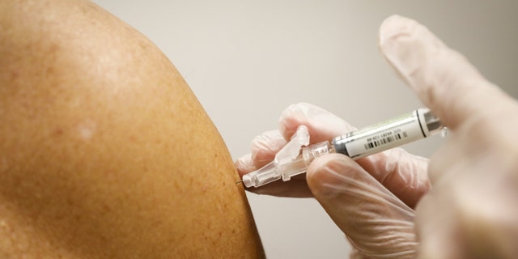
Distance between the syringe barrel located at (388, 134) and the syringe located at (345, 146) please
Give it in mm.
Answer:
19 mm
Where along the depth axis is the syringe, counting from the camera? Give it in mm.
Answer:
228 mm
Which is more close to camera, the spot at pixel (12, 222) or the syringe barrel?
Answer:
the spot at pixel (12, 222)
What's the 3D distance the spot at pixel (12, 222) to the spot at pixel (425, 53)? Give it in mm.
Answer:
159 mm
